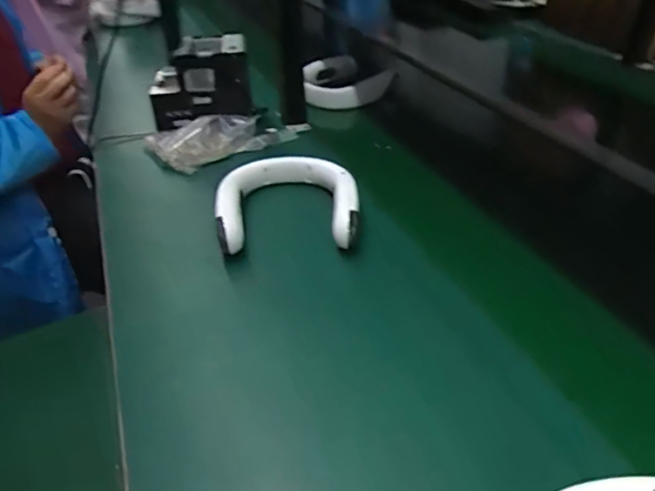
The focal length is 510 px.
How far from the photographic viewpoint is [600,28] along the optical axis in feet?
5.052

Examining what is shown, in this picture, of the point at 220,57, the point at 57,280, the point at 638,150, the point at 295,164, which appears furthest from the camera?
the point at 638,150

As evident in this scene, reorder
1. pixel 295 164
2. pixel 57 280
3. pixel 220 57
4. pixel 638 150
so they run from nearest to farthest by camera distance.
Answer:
pixel 295 164, pixel 220 57, pixel 57 280, pixel 638 150

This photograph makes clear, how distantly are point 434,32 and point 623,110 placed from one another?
2.415 ft

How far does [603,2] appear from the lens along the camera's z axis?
4.803 ft

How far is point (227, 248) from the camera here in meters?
0.647

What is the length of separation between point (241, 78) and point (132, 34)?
0.524 m

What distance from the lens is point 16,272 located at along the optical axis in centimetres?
101.6

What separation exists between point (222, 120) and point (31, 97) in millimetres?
341

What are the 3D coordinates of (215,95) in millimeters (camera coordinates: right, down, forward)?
(-201, -269, 909)

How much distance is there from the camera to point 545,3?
162.6cm

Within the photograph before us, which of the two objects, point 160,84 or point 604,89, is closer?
point 160,84

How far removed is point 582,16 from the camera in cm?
153.6

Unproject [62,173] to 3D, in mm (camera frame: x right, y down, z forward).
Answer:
(-559, -151, 1070)

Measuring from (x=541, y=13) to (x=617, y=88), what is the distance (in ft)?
1.204

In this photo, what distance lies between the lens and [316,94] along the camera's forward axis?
41.07 inches

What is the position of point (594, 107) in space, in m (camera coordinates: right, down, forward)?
(0.819, -0.424, 1.558)

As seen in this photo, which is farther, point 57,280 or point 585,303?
point 57,280

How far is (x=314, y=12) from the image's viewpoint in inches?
62.10

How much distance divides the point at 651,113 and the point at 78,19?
60.03 inches

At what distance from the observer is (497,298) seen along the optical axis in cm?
94.3

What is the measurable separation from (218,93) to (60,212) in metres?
0.455

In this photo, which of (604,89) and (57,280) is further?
(604,89)
